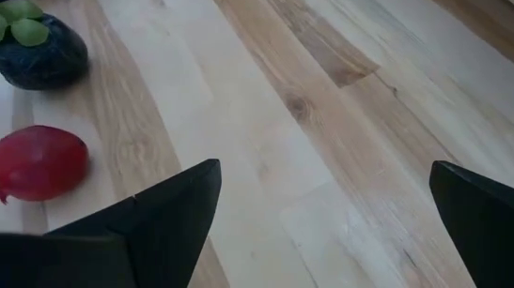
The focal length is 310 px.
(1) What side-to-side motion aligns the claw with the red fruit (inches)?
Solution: 6.7 left
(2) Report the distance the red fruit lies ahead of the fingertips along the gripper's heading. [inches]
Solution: 2.8
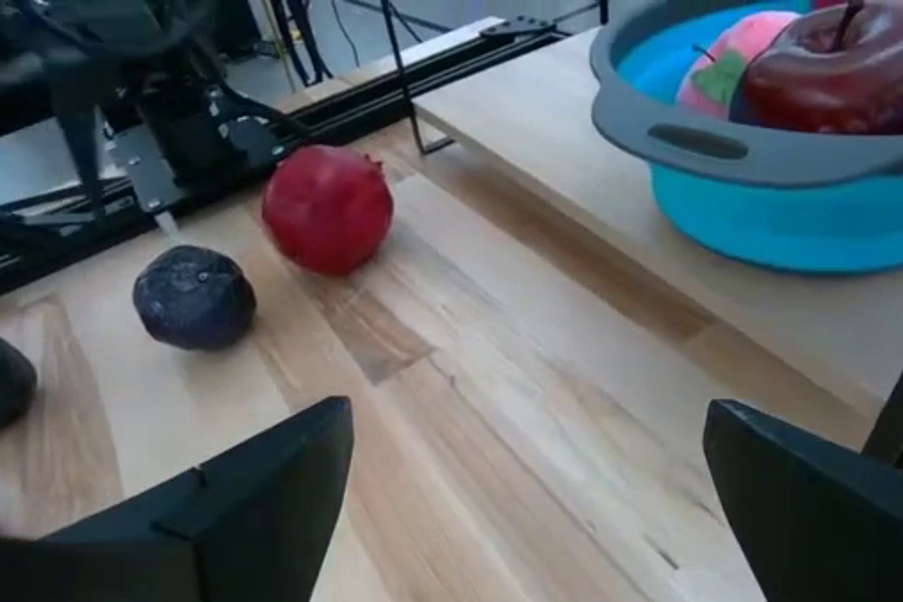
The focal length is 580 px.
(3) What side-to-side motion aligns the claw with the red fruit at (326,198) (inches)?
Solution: 4.0 left
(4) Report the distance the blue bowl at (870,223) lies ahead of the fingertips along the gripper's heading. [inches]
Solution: 4.5
